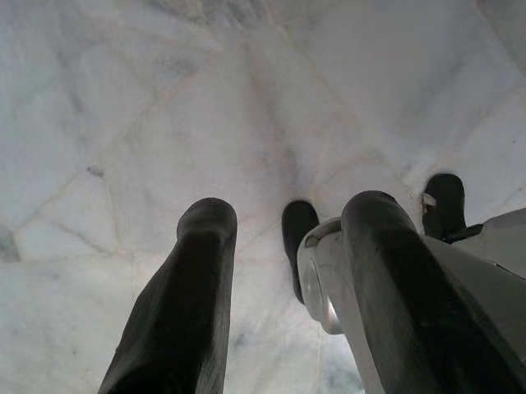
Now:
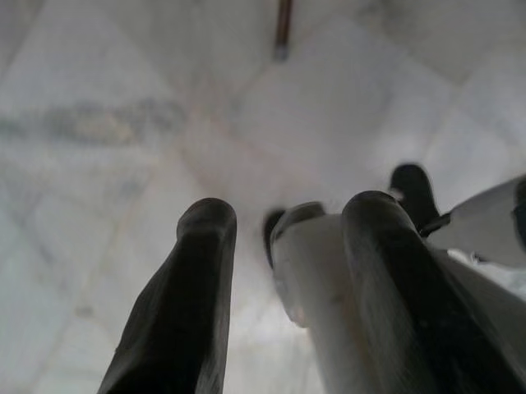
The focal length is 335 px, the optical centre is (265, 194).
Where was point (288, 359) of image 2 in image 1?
[277, 285]
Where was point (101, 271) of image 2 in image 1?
[126, 137]
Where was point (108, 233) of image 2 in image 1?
[145, 102]
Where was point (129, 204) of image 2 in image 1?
[176, 81]
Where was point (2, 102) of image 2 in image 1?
out of view
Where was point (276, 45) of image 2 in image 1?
out of view
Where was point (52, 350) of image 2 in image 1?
[51, 199]
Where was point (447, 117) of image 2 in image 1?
[506, 104]
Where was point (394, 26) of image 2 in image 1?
out of view
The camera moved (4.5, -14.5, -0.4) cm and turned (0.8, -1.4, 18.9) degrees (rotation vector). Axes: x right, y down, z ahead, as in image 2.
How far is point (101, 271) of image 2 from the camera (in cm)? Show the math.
Match in image 1: (126, 137)
Lens distortion: small
Without the rotation = (126, 137) rotated by (-0.8, 1.4, -18.9) degrees = (126, 188)
Disparity in y = 188 - 271 = -83 px
Pixels from centre = 188 - 194 = -6 px
Depth = (focal length * move down - pixels from centre * move ahead) / disparity = (335 * (-14.5) - (-6) * (-0.4)) / (-83) = (-4857.5 - 2.4) / (-83) = -4859.9 / (-83) = 58.6 cm
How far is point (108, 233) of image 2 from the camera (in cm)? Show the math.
Match in image 1: (145, 102)
Lens distortion: small
Without the rotation = (145, 102) rotated by (-0.8, 1.4, -18.9) degrees = (132, 150)
Disparity in y = 150 - 233 = -83 px
Pixels from centre = 150 - 194 = -44 px
Depth = (focal length * move down - pixels from centre * move ahead) / disparity = (335 * (-14.5) - (-44) * (-0.4)) / (-83) = (-4857.5 - 17.6) / (-83) = -4875.1 / (-83) = 58.7 cm
